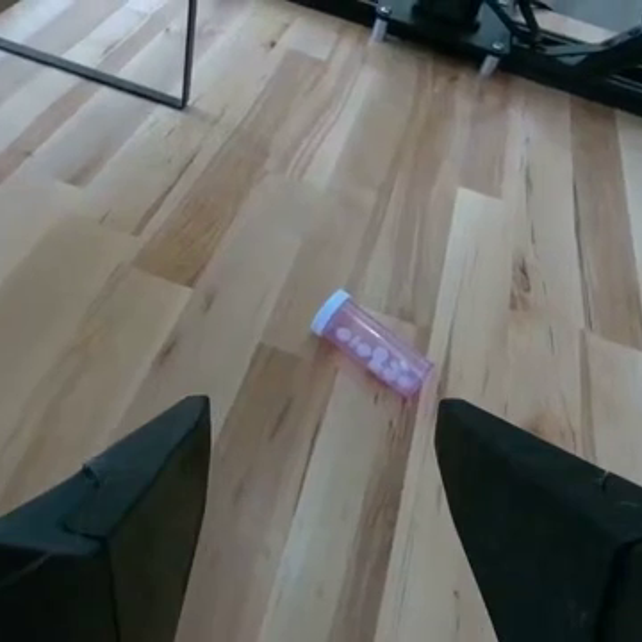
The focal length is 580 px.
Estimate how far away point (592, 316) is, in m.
0.357
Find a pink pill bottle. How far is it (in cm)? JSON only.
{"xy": [346, 327], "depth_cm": 30.0}
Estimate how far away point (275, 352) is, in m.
0.300
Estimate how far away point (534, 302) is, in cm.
35.6
